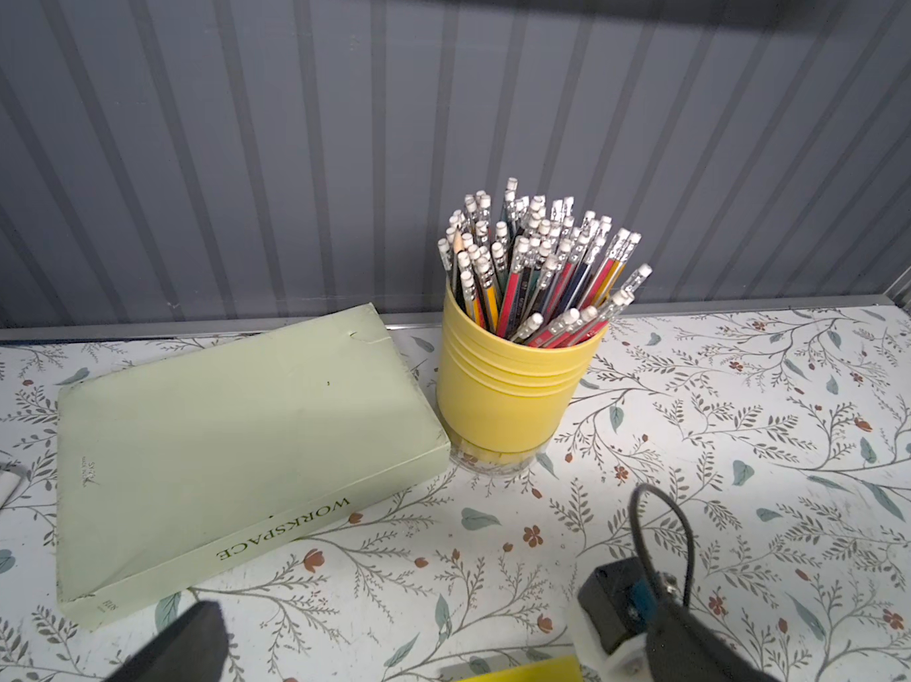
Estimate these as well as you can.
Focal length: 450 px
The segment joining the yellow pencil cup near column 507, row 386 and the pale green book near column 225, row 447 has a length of 0.218 metres.
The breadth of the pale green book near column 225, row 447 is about 0.176 metres.
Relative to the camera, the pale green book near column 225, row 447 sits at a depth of 0.341 metres.
